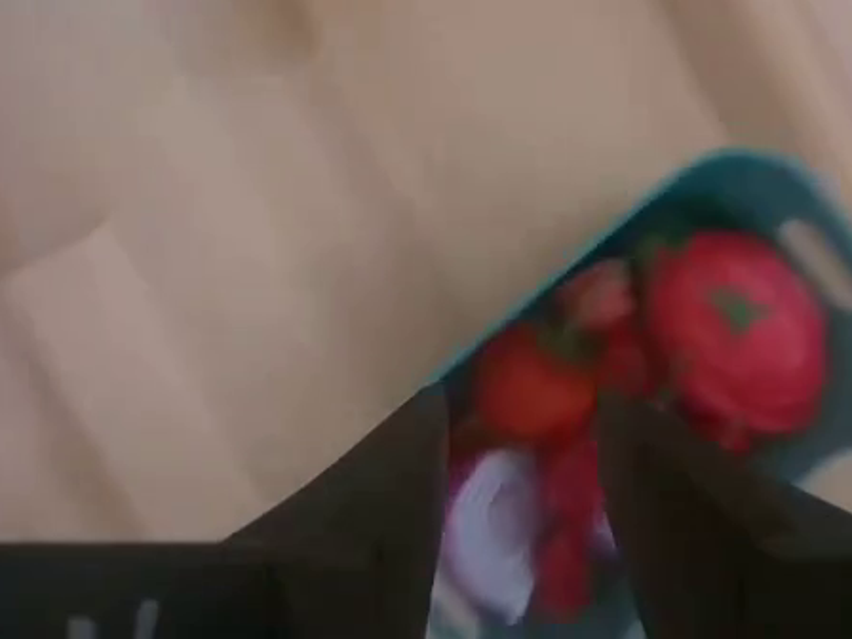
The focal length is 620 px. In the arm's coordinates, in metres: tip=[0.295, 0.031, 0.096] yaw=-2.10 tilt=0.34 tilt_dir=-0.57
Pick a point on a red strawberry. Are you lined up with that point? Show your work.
Red strawberry: at (537, 390)
Where the gripper would land: (506, 360)
Error right in the image ≈ 0.008 m
Error up in the image ≈ -0.008 m
Image right, in the arm's axes = (cos(yaw), sin(yaw)) = (cos(-2.10), sin(-2.10)) = (-0.505, -0.863)
Image up, in the arm's axes = (-sin(yaw), cos(yaw)) = (0.863, -0.505)
Move = error right × image right + error up × image up = 0.008 × (-0.505, -0.863) + (-0.008) × (0.863, -0.505) = (-0.011, -0.003) m
New position = tip + move = (0.295, 0.031) + (-0.011, -0.003) = (0.284, 0.028) m
Distance to move = √((-0.011)² + (-0.003)²) = 0.011 m
Lined up (within 0.02 m)? 0.011 < 0.02, so yes
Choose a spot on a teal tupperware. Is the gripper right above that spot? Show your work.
Teal tupperware: at (748, 191)
Where the gripper would land: (506, 360)
Error right in the image ≈ 0.068 m
Error up in the image ≈ 0.049 m
Image right, in the arm's axes = (cos(yaw), sin(yaw)) = (cos(-2.10), sin(-2.10)) = (-0.505, -0.863)
Image up, in the arm's axes = (-sin(yaw), cos(yaw)) = (0.863, -0.505)
Move = error right × image right + error up × image up = 0.068 × (-0.505, -0.863) + 0.049 × (0.863, -0.505) = (0.008, -0.083) m
New position = tip + move = (0.295, 0.031) + (0.008, -0.083) = (0.303, -0.052) m
Distance to move = √(0.008² + (-0.083)²) = 0.083 m
Lined up (within 0.02 m)? 0.083 ≥ 0.02, so no
